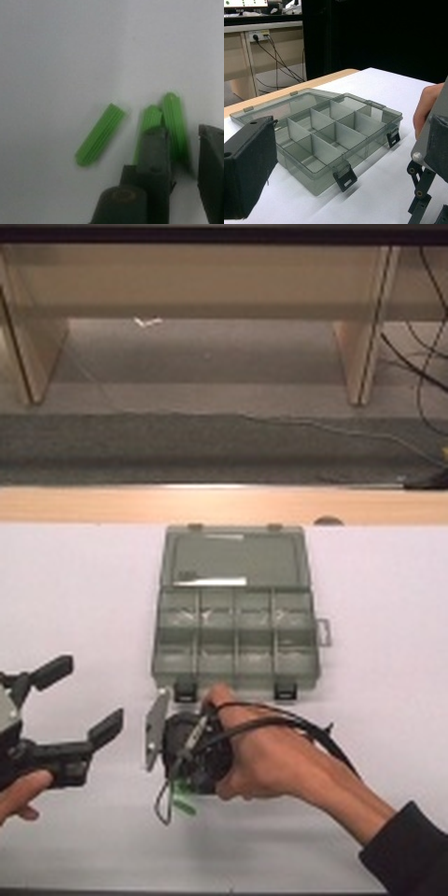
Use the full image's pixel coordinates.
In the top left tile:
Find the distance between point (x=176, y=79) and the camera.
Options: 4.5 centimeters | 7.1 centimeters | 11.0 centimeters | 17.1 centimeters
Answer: 11.0 centimeters
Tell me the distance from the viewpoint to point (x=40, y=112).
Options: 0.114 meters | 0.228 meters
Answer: 0.114 meters
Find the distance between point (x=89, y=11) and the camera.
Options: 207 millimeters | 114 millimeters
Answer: 114 millimeters
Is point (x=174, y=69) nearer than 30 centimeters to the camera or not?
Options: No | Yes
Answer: Yes
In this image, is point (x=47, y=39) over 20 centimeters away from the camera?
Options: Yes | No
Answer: No
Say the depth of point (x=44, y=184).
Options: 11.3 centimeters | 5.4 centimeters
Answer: 11.3 centimeters
